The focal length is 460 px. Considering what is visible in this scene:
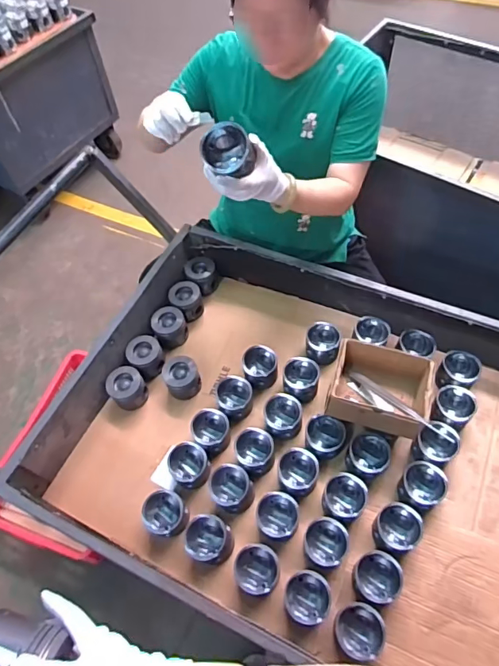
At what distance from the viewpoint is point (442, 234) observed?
1.407 m

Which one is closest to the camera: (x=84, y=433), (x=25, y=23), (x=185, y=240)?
(x=84, y=433)

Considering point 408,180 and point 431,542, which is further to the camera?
point 408,180

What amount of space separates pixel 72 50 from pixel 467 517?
2.281 m

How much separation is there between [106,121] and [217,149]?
1.827 metres

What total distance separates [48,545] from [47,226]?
4.809 ft

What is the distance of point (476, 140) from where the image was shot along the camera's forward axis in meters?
1.930

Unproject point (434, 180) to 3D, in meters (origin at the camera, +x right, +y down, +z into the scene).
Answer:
(0.550, -0.453, 1.365)

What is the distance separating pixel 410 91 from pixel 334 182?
129.8 cm

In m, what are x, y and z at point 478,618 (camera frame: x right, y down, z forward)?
(0.403, 0.502, 0.806)

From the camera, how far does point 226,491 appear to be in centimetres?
94.9

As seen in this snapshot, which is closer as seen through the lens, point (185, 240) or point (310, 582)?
point (310, 582)

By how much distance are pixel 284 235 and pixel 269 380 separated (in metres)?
0.388

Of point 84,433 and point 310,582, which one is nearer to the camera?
point 310,582

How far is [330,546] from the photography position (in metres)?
0.884

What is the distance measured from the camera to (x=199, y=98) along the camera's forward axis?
3.507 ft

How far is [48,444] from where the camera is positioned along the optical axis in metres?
0.989

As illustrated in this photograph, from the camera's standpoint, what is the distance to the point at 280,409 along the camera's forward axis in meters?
1.040

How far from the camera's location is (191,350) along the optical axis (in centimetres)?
120.3

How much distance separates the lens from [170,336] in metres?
1.184

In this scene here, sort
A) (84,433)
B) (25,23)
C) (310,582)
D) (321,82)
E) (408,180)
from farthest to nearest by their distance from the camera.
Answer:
(25,23)
(408,180)
(84,433)
(321,82)
(310,582)

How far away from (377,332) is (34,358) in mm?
1359

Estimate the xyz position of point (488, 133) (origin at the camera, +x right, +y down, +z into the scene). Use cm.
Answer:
(99.0, -82.5, 190.2)
